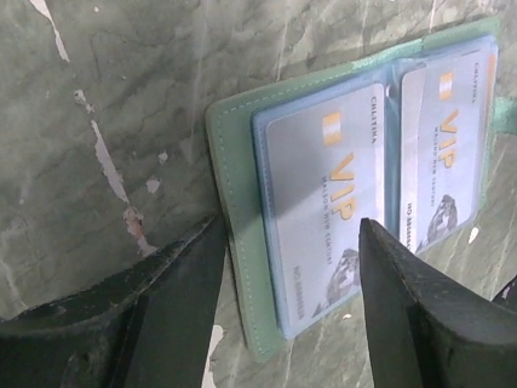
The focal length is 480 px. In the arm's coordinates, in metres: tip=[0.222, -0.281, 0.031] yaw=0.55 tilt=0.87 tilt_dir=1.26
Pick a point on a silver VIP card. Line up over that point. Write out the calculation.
Silver VIP card: pixel (320, 142)
Going straight down, the gripper lands at: (282, 216)
Error right in the picture ≈ 0.016 m
Error up in the picture ≈ 0.023 m
Picture right, in the arm's axes = (cos(yaw), sin(yaw)) = (cos(0.55), sin(0.55)) = (0.853, 0.523)
Picture up, in the arm's axes = (-sin(yaw), cos(yaw)) = (-0.523, 0.853)
Move = error right × picture right + error up × picture up = 0.016 × (0.853, 0.523) + 0.023 × (-0.523, 0.853) = (0.002, 0.028) m
New position = tip + move = (0.222, -0.281) + (0.002, 0.028) = (0.224, -0.253) m
Length of the move = √(0.002² + 0.028²) = 0.028 m
Lined up before moving (within 0.02 m)? 0.028 ≥ 0.02, so no
